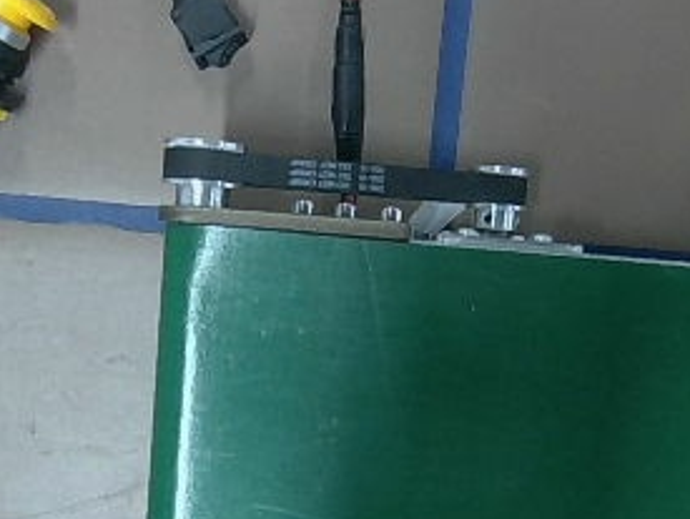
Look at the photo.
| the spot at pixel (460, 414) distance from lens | 380mm |
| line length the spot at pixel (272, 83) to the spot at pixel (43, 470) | 175mm |
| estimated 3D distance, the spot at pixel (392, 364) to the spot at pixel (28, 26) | 184mm |
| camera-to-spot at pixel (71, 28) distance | 447mm |
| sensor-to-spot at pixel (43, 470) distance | 450mm |
